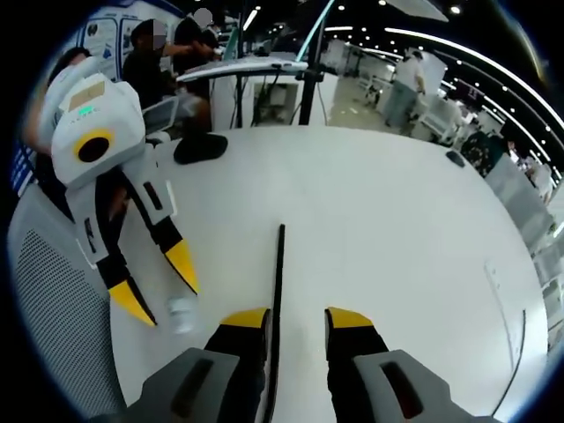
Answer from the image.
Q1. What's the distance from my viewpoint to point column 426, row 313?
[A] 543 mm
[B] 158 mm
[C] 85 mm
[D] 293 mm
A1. [B]

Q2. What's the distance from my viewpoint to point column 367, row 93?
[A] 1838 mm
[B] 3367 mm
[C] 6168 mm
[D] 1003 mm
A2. [B]

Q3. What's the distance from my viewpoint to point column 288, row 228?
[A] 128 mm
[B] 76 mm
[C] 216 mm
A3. [C]

